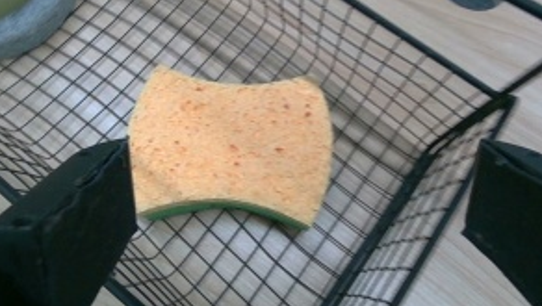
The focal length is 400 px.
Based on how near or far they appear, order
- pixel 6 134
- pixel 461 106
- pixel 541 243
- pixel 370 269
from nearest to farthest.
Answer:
pixel 541 243 < pixel 370 269 < pixel 6 134 < pixel 461 106

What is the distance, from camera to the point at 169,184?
18.8 centimetres

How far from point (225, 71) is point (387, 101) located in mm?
97

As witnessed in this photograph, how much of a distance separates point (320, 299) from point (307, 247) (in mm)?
25

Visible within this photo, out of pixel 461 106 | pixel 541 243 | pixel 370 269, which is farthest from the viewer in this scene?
pixel 461 106

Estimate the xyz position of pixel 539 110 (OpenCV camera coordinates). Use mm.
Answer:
(162, -26, 243)

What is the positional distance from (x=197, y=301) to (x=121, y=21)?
6.77 inches

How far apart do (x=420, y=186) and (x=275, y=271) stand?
9.1cm

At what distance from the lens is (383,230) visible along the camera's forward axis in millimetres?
214

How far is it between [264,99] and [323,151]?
4.0 cm

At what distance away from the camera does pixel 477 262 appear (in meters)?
0.212

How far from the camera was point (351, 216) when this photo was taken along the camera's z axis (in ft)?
0.708

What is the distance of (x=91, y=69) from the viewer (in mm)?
234

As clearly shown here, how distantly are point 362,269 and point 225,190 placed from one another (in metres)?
0.082

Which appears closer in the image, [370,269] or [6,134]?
[370,269]

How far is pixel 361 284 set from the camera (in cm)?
20.6

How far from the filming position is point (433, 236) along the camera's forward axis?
140 millimetres

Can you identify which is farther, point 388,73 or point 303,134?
point 388,73

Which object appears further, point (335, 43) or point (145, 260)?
point (335, 43)

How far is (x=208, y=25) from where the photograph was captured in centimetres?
24.9

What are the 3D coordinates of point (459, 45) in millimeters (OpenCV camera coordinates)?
(121, -69, 255)

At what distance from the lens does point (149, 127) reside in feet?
0.642

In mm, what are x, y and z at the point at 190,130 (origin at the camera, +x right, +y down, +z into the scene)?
(-39, -11, 197)
